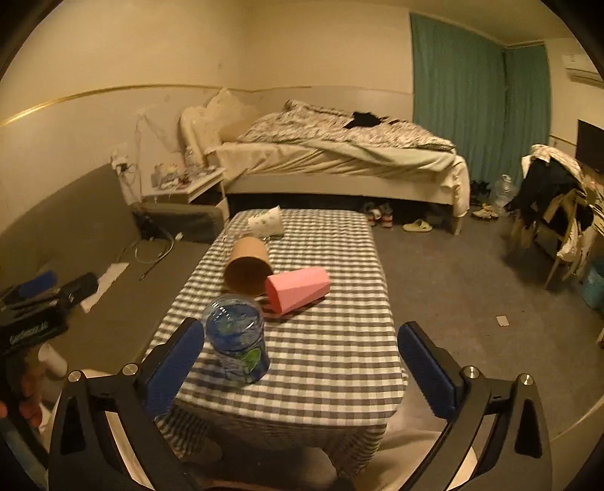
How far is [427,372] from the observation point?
0.08m

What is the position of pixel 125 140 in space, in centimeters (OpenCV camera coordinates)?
(-101.9, -65.5, 93.9)

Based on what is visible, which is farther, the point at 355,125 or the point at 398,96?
the point at 398,96

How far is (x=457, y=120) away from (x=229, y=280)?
343.9cm

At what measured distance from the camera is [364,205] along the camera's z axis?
1.74 meters

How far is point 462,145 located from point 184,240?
135.41 inches

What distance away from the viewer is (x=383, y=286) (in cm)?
42.4

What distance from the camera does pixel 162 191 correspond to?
1163 millimetres

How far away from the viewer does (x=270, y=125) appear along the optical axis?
64.88 inches

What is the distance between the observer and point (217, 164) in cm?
157.8

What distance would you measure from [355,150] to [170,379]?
154.9 centimetres

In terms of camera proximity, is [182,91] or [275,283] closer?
[275,283]

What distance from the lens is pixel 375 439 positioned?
232mm

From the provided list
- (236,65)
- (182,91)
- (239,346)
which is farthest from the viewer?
(236,65)

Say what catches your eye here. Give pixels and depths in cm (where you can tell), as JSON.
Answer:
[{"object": "brown paper cup", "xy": [247, 270], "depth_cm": 44.1}, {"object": "white patterned cup", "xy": [266, 222], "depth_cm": 55.0}, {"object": "pink faceted cup", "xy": [298, 289], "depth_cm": 35.7}, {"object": "checked tablecloth", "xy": [332, 340], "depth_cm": 33.0}, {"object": "blue-tinted clear cup", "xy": [238, 340]}]

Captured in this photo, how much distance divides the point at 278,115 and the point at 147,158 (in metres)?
1.10

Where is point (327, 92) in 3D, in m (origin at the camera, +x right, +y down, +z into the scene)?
(0.319, -2.010, 2.391)

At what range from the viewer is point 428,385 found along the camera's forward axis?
7.4 cm
